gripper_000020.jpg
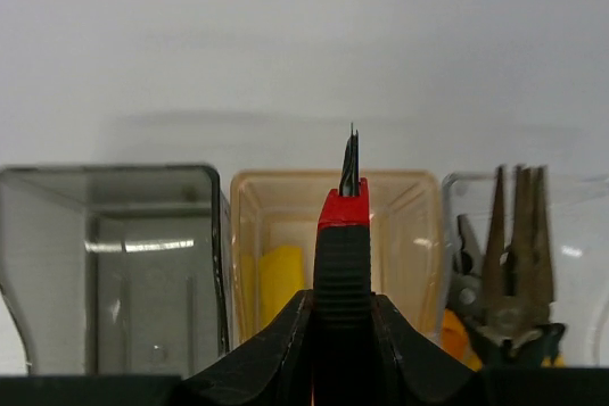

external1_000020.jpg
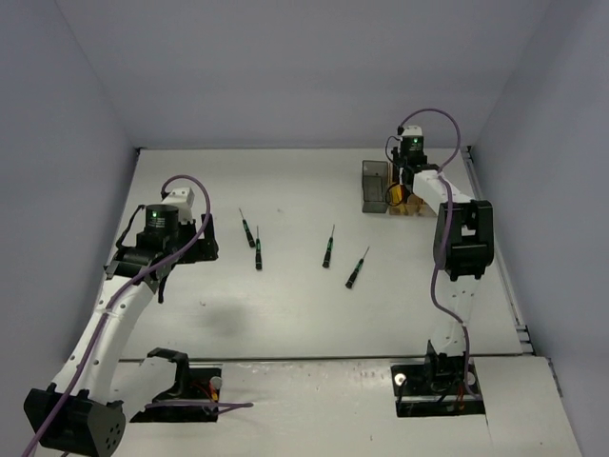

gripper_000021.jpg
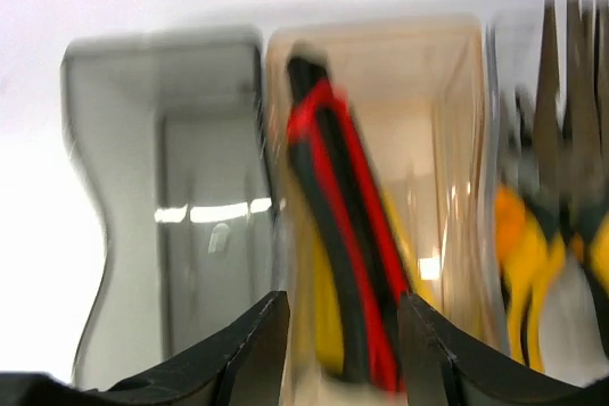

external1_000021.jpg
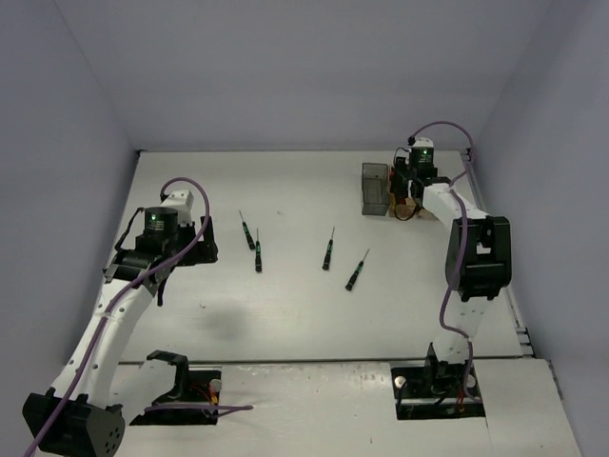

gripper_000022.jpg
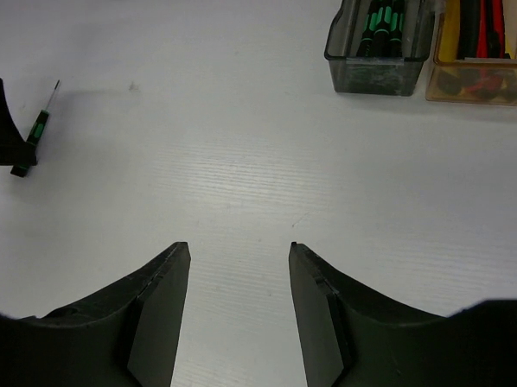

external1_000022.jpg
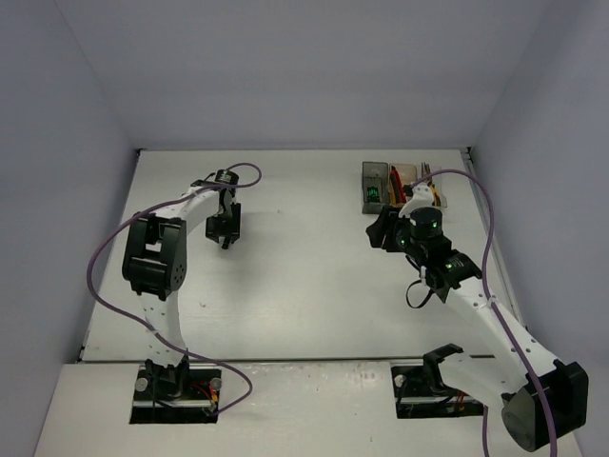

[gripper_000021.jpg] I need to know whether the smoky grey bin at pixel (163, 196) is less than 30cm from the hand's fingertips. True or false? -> True.
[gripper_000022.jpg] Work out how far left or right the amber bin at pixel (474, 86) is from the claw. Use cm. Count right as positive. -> +19.3
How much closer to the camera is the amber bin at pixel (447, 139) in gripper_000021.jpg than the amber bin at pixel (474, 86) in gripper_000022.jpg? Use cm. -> 4.9
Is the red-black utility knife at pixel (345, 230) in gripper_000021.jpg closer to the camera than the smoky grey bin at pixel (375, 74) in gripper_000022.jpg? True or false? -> True.
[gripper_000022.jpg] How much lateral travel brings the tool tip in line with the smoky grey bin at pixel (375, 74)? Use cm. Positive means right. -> +11.9
